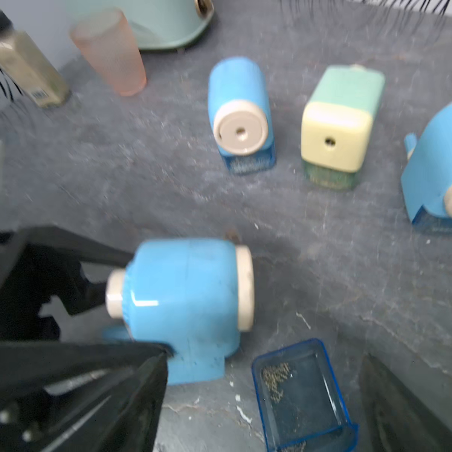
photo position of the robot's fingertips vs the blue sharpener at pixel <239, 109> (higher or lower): Lower.
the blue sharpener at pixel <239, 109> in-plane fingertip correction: Left by 2.2 centimetres / up by 7.5 centimetres.
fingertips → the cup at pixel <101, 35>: 40.2 centimetres.
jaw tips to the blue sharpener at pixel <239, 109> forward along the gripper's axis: 16.2 centimetres.
